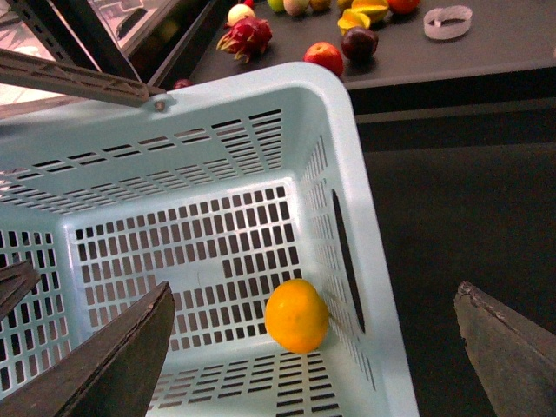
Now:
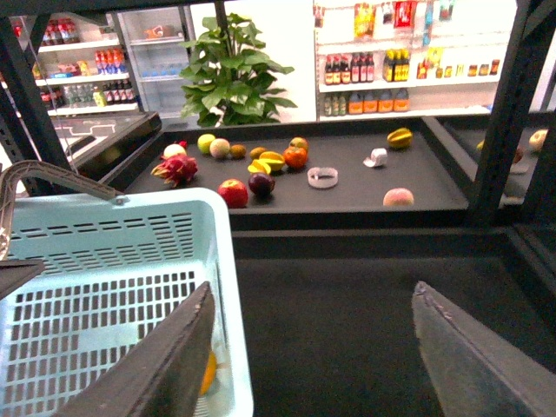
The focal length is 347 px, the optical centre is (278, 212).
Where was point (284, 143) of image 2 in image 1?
out of view
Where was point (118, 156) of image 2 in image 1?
[177, 30]
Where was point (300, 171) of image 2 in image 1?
[411, 17]
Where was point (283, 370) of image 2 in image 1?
[419, 304]
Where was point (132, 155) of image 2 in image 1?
[192, 26]
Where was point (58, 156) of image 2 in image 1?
[105, 43]
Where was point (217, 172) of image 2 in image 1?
[297, 35]
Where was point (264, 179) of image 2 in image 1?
[364, 36]
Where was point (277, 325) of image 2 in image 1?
[404, 242]
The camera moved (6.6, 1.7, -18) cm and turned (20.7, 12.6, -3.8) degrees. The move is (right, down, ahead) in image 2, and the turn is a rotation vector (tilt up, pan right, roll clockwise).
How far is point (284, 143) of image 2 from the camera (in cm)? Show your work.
Match in image 1: out of view, so can't triangulate
Estimated depth ≈ 143.0 cm
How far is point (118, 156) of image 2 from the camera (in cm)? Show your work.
Match in image 1: (177, 30)
Lens distortion: small
Corrected for the turn = (177, 30) rotated by (-20.7, -12.6, 3.8) degrees = (113, 153)
Shift in x = 113 − 118 = -5 px, too small to triangulate
Estimated depth ≈ 125.9 cm
